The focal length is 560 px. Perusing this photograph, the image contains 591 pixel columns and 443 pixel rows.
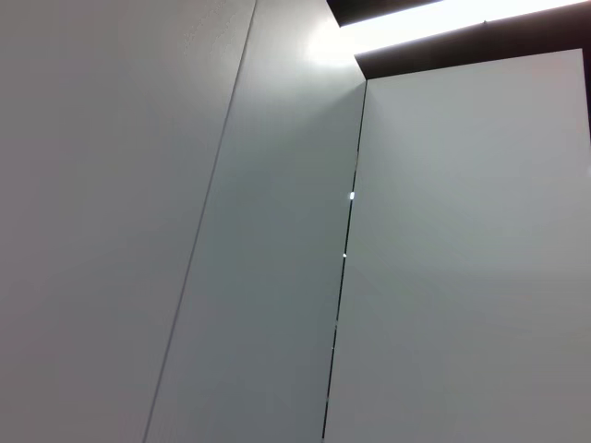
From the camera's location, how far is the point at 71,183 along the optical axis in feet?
1.669

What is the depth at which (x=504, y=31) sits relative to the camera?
2.725 m

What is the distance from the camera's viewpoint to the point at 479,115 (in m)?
1.073

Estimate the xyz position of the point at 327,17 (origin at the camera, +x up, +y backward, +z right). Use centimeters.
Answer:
(39.2, -107.4, 7.2)

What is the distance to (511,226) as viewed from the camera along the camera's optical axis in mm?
942

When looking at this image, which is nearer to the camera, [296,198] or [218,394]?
[218,394]

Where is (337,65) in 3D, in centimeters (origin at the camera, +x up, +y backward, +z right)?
(31.3, -111.1, 9.5)

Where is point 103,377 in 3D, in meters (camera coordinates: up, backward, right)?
(-0.142, -0.522, -0.171)

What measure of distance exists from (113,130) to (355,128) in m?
0.700

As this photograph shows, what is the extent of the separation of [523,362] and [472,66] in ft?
1.970

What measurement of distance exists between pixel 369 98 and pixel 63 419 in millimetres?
941

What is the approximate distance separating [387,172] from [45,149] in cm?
73.7

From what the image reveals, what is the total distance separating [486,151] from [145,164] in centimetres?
67.2

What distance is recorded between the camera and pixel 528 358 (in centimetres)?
83.4

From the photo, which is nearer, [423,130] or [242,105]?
[242,105]

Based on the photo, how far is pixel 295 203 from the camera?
2.951 ft

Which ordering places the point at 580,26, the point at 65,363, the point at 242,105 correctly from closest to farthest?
1. the point at 65,363
2. the point at 242,105
3. the point at 580,26

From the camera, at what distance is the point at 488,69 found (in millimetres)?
1115

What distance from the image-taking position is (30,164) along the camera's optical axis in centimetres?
47.3

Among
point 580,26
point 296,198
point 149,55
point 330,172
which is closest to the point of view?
point 149,55

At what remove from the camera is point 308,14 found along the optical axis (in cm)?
99.2

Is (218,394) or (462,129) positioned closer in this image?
(218,394)

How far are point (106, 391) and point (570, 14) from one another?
8.938ft
